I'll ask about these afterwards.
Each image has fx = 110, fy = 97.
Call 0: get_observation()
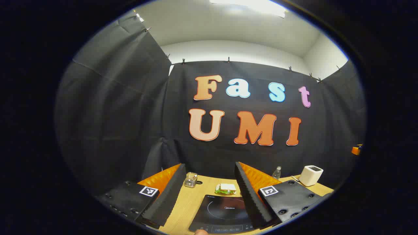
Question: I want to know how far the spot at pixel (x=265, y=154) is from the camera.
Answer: About 0.734m

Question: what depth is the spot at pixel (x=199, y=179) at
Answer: About 0.675m

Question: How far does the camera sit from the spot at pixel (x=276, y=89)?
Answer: About 0.811m

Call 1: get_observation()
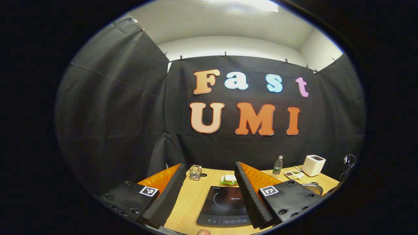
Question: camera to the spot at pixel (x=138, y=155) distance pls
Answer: About 0.550m

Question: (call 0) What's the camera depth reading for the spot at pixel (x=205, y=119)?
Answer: About 0.871m

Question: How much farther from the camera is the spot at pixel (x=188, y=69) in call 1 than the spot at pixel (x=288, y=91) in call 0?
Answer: 0.206m

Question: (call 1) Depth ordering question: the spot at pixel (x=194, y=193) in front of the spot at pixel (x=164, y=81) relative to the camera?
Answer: Yes

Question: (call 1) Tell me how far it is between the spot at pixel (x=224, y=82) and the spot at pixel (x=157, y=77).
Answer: About 0.612m

